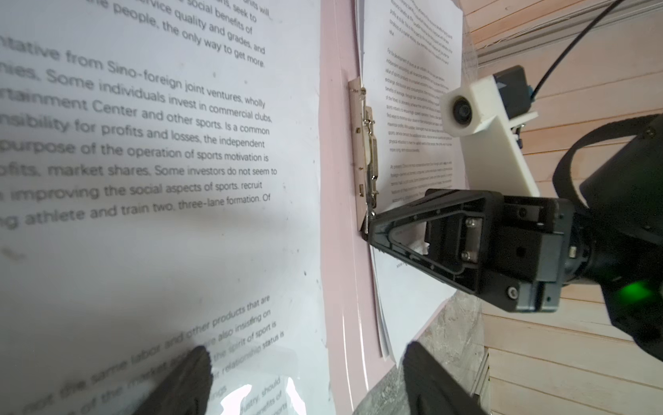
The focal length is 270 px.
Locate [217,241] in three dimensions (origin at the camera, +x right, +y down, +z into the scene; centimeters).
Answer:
(-4.4, 1.2, 9.9)

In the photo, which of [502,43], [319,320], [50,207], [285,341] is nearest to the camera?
[50,207]

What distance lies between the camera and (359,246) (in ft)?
0.61

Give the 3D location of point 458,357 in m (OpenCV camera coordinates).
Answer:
(0.206, 0.230, 0.461)

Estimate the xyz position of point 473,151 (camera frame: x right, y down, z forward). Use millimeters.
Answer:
(108, -40, 215)

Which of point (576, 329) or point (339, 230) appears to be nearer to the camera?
point (339, 230)

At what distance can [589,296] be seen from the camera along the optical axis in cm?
65.1

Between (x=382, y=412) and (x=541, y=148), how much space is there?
2.441 feet

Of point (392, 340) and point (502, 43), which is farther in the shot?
point (502, 43)

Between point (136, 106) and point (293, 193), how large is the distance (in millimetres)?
74

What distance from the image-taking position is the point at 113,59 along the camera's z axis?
72 mm

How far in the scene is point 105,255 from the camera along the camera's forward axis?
0.07 m

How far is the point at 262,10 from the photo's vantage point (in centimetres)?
12.0

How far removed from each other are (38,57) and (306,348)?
0.15 meters

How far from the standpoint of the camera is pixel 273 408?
121 millimetres

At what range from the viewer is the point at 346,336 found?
172mm

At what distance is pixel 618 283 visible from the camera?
0.23 m

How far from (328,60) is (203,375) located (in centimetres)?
16.1

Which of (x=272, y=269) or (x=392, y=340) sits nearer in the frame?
(x=272, y=269)

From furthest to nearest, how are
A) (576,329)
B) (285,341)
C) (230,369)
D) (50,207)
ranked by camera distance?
(576,329) > (285,341) > (230,369) > (50,207)

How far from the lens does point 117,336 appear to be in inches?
2.84

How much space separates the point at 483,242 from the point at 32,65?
0.744 feet

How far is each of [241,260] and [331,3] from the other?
157 millimetres
